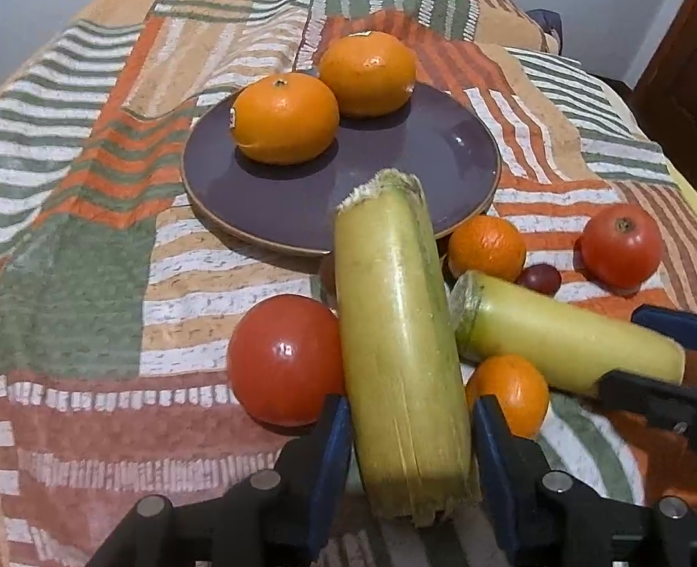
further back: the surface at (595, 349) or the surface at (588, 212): the surface at (588, 212)
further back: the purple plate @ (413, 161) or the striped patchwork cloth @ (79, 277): the purple plate
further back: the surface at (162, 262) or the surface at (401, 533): the surface at (162, 262)
